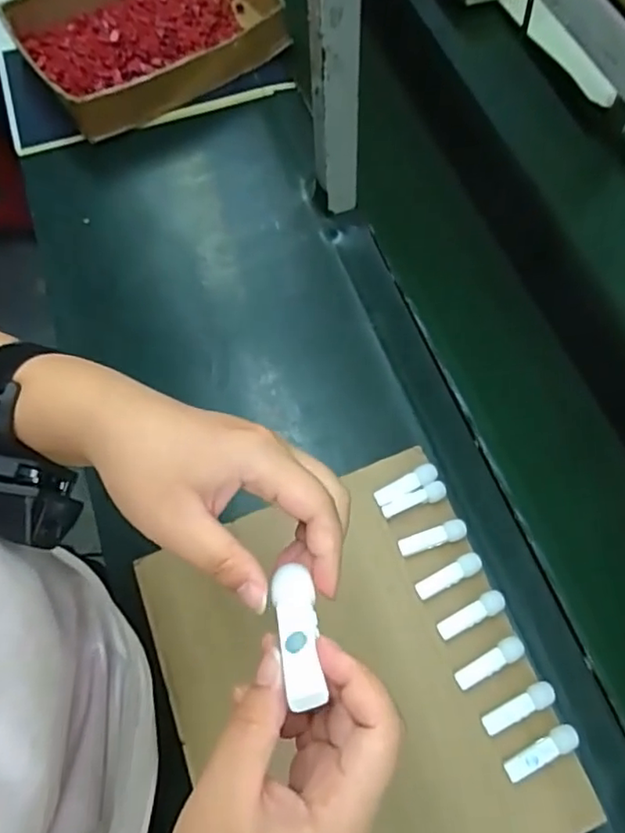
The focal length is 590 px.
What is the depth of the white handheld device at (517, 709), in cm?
49.4
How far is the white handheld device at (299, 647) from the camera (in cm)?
25.1
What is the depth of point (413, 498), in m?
0.56
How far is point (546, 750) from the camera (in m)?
0.47
